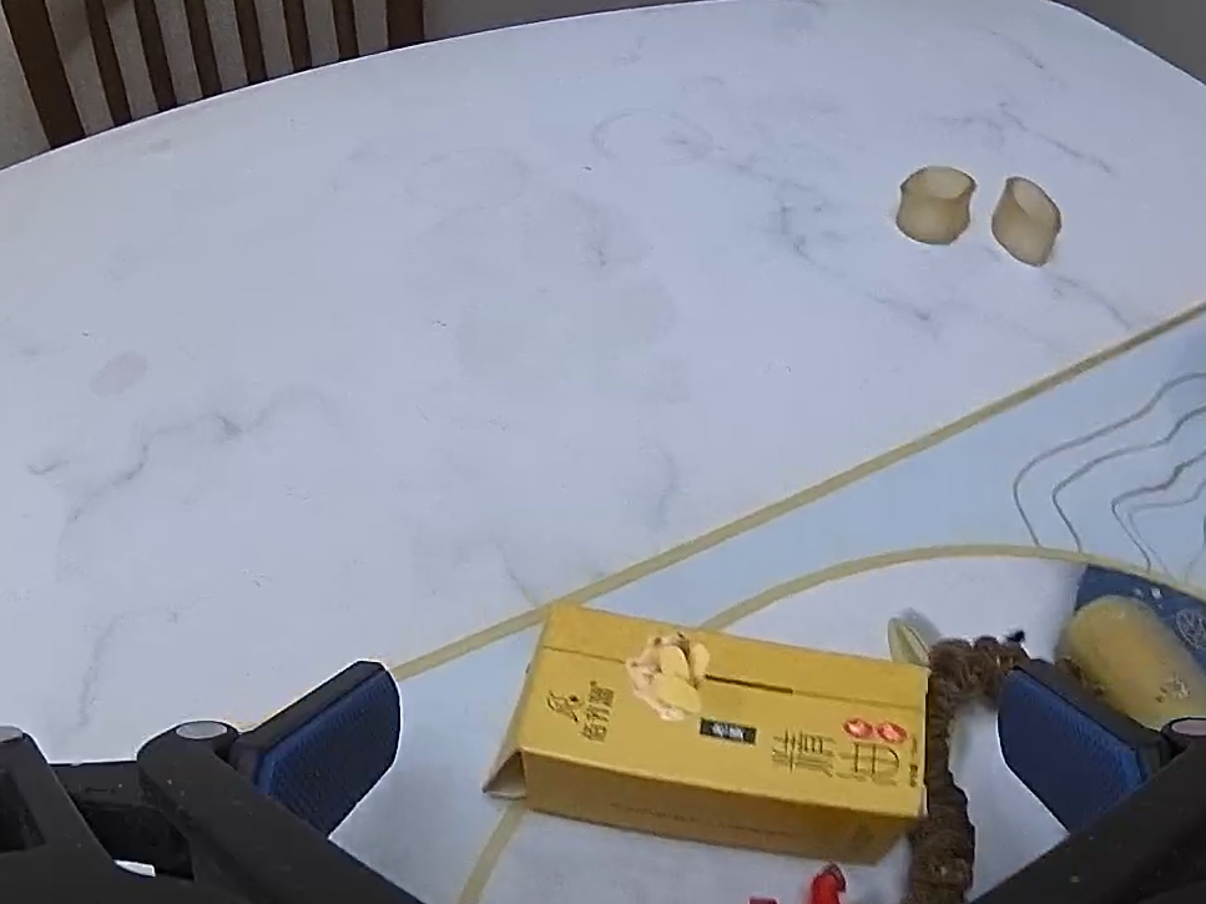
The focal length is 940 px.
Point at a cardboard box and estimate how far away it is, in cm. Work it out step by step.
Location: (797, 756)
Edges: (518, 703), (921, 773)
Size in the image = √((921 − 518)² + (773 − 703)²) = 409 px
True size ≈ 7.1 cm
Distance from the camera = focal length × true size / size in the image = 940 × 7.1 / 409 = 16.3 cm
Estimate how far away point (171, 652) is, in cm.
18.7
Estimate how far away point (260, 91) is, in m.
0.364
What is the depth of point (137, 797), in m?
0.082
